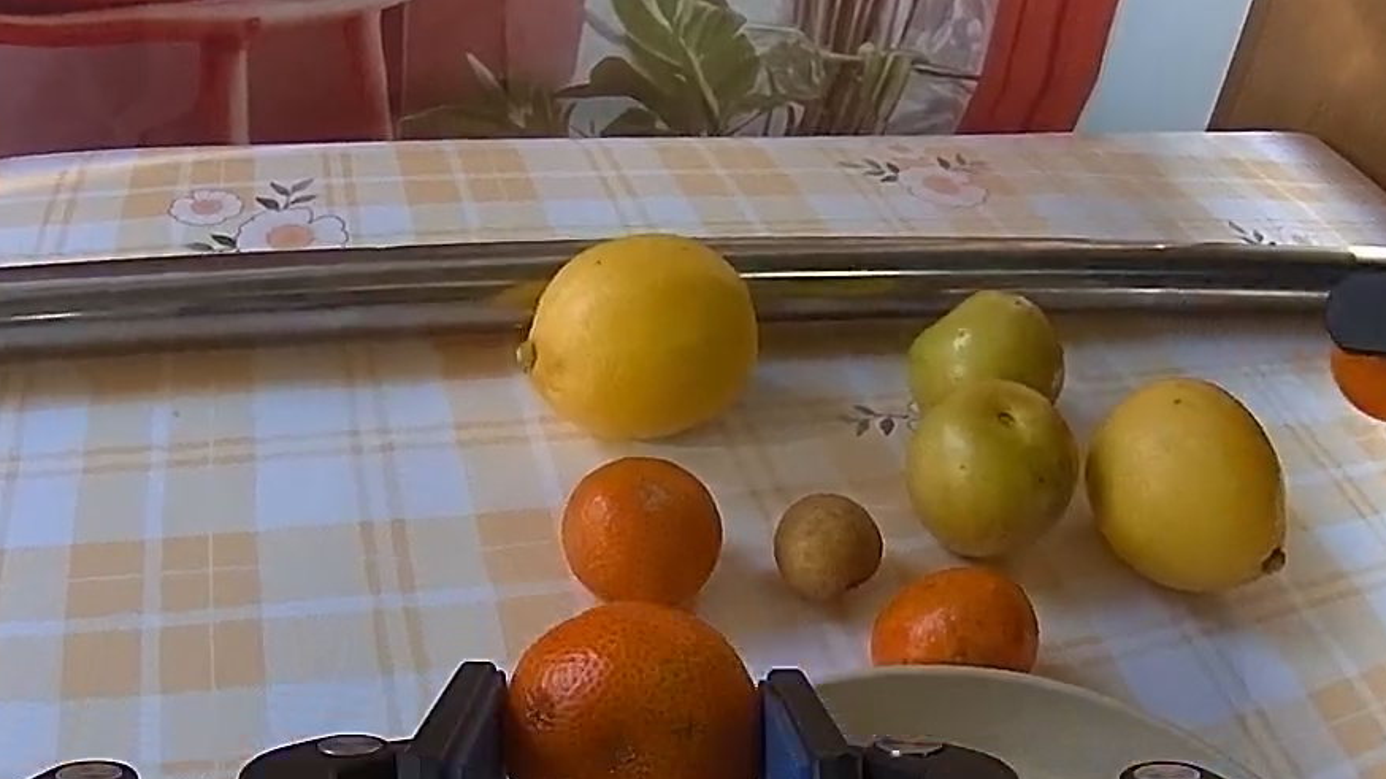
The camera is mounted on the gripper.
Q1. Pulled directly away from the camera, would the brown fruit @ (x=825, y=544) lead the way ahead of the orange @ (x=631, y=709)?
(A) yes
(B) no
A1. A

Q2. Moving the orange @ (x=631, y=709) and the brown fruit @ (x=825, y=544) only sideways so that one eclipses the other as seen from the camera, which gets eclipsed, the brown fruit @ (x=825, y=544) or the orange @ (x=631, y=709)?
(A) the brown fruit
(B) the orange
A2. A

